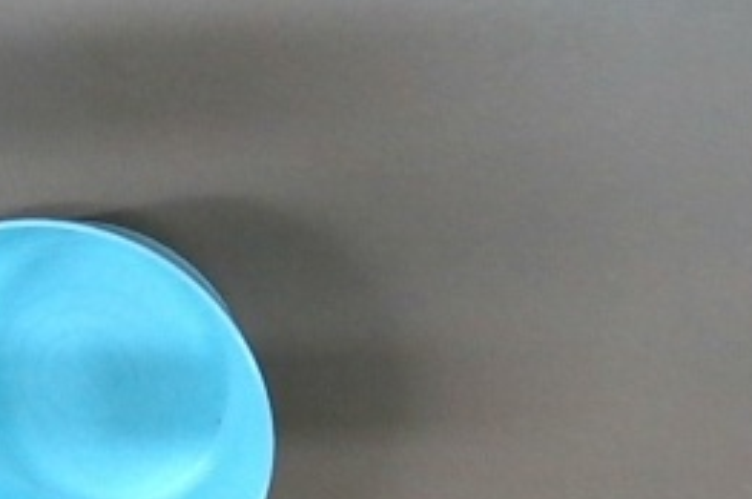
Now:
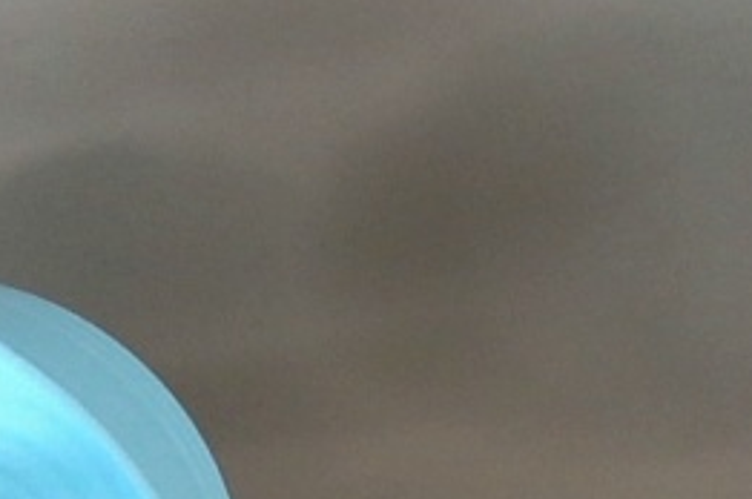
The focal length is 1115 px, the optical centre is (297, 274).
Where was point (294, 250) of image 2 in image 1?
out of view
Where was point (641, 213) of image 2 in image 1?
out of view
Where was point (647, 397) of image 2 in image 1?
out of view
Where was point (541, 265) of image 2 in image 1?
out of view
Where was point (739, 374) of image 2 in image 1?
out of view
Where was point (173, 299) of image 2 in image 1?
out of view
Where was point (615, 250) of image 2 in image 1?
out of view
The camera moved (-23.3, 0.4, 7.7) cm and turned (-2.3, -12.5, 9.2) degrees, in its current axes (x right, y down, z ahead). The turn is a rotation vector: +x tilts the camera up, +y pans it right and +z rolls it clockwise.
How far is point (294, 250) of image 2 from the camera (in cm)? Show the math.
Match in image 1: out of view, so can't triangulate
Estimated depth ≈ 32.3 cm
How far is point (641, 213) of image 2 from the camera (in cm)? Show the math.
Match in image 1: out of view, so can't triangulate
Estimated depth ≈ 29.8 cm
